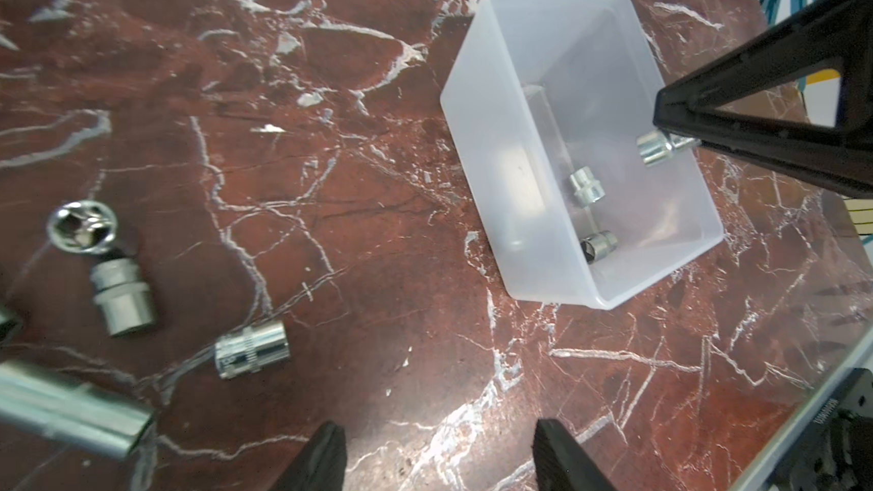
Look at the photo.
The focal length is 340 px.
1. Suppose both were swapped for identical balls at the same spots. Which ball would appear tinier, the smaller socket at 588,191 or the silver socket at 251,348?
the smaller socket
2. Which side, right or left, should the arm veer to deliberately nudge the smaller socket at 588,191?
right
3. If grasping right here misses the silver socket at 251,348, was the gripper too far to the right or left in the camera view?
right
4. To stretch a string straight from the camera to one object, which needs the longer string, the smaller socket at 588,191 or the silver socket at 251,348?
the smaller socket
5. Knock the smaller socket at 588,191 into the silver socket at 251,348: which way does the silver socket at 251,348 go on camera, left or right?
left
